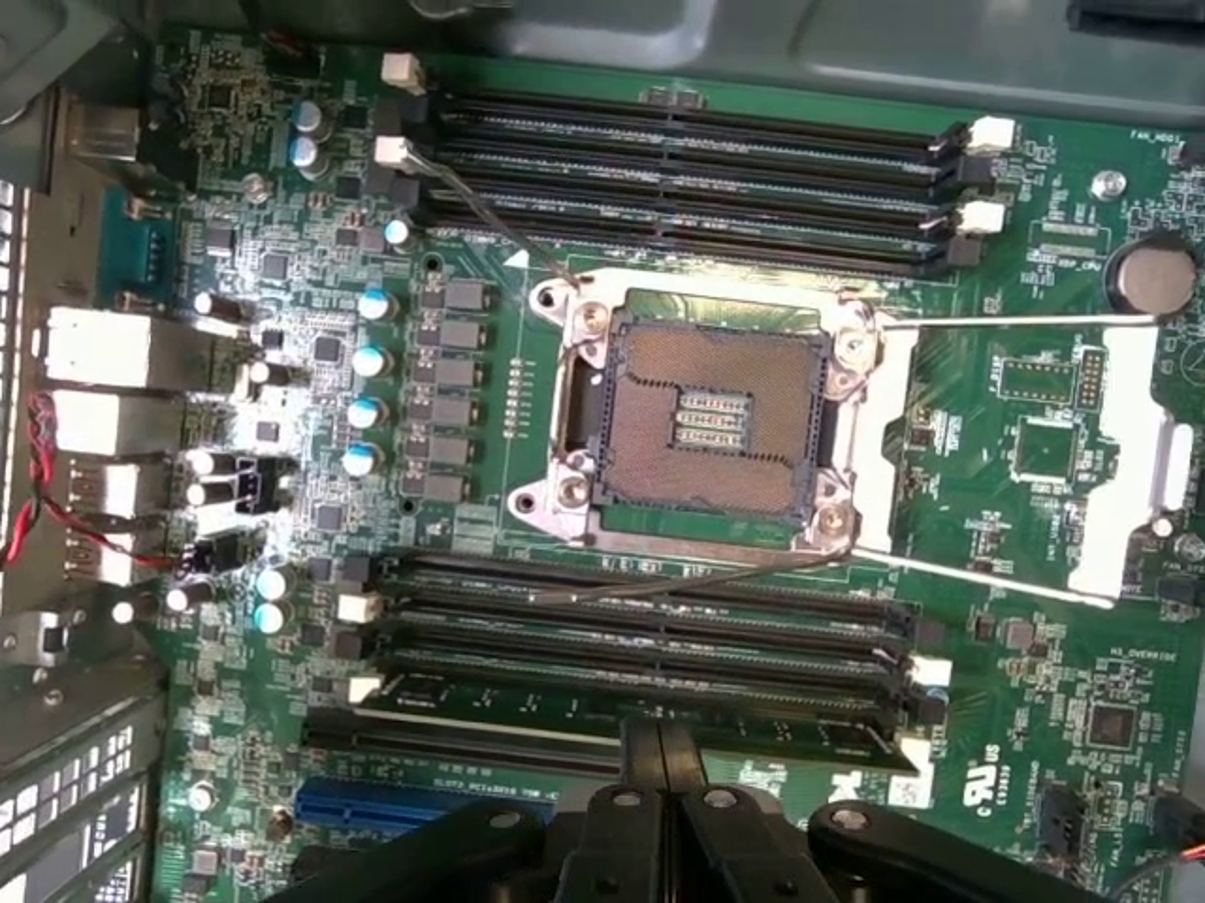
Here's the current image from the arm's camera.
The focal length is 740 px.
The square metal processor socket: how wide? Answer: Around 5.8 cm.
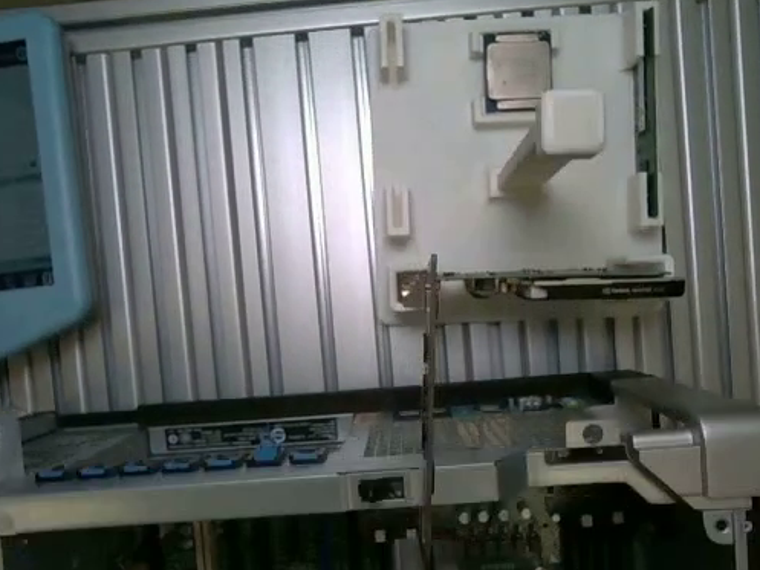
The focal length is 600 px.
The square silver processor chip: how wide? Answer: Around 4.1 cm.
